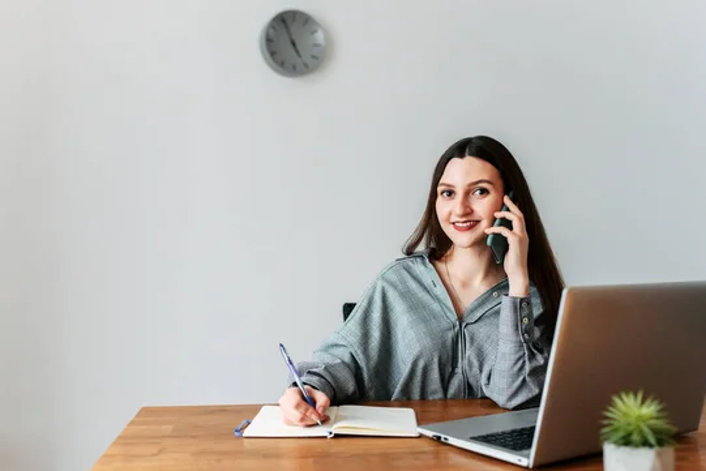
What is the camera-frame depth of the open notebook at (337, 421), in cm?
164.5
